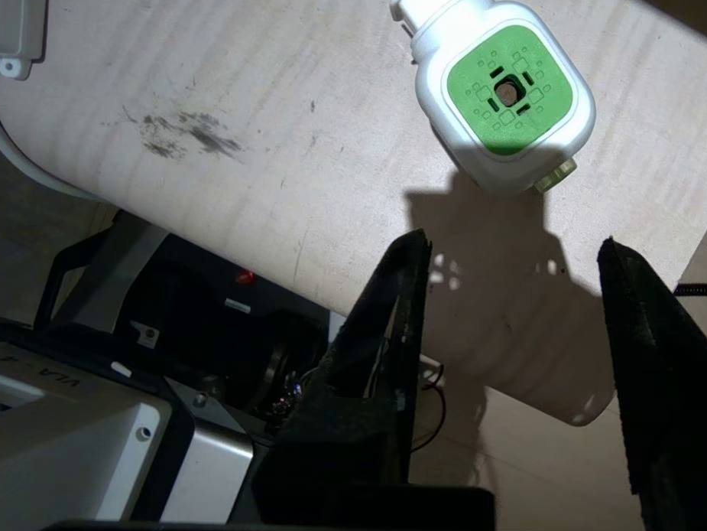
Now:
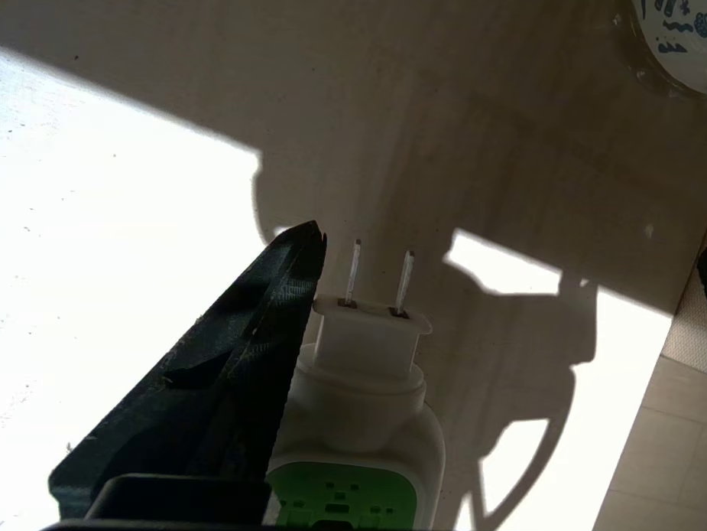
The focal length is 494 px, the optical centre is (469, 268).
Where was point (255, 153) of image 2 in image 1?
out of view
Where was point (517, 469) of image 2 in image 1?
[628, 195]
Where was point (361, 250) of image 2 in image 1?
out of view
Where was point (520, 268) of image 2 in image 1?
[653, 20]
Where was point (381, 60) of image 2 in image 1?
out of view
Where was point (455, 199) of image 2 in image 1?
out of view
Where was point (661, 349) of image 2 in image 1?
out of view
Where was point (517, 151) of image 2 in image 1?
out of view
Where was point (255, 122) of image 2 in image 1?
out of view
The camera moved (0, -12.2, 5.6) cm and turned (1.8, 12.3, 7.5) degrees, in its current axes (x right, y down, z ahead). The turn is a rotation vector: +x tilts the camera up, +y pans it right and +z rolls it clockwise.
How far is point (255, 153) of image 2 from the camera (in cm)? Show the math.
In image 1: out of view, so can't triangulate
Estimated depth ≈ 17.4 cm
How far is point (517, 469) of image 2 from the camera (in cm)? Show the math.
In image 1: (628, 195)
Lens distortion: small
Corrected for the turn = (628, 195) rotated by (-1.8, -12.3, -7.5) degrees = (508, 201)
Shift in y = 201 - 469 = -268 px
Pixels from centre = 201 - 268 = -67 px
Depth = (focal length × move down - pixels from centre × move ahead) / shift = (494 × (-12.2) - (-67) × 5.6) / (-268) = (-6026.8 - (-375.2)) / (-268) = -5651.6 / (-268) = 21.1 cm
